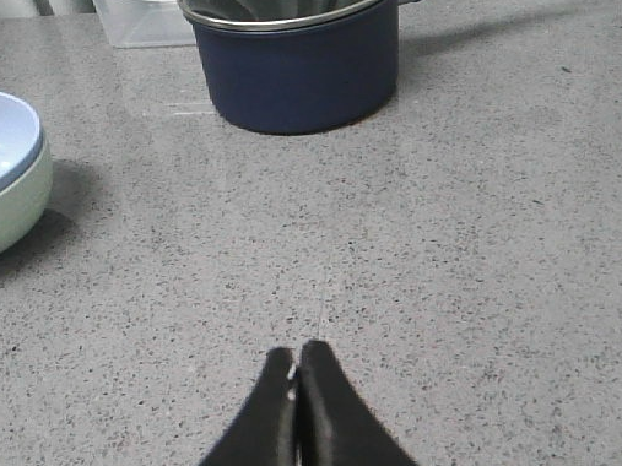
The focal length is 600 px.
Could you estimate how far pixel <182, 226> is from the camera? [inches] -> 15 inches or so.
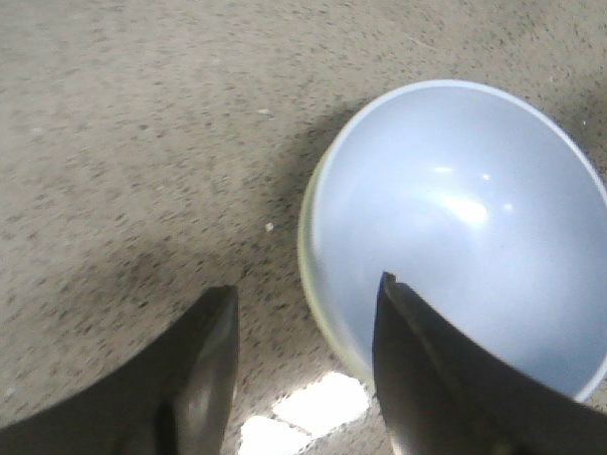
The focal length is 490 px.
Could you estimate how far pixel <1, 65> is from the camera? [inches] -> 9 inches or so.
